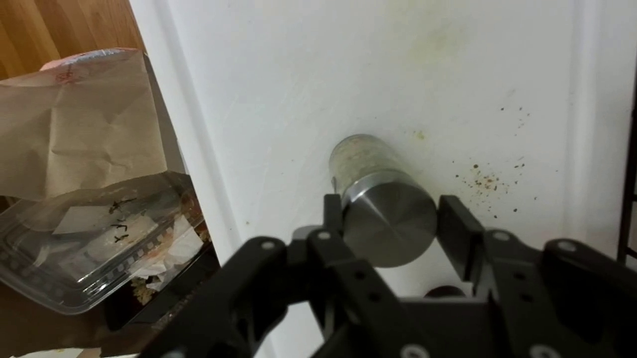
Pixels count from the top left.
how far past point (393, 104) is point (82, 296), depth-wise ~217mm
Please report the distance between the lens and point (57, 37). ~1069mm
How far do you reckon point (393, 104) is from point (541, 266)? ~147mm
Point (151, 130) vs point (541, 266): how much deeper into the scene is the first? ~301mm
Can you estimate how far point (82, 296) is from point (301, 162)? ~386mm
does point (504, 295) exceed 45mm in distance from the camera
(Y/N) Y
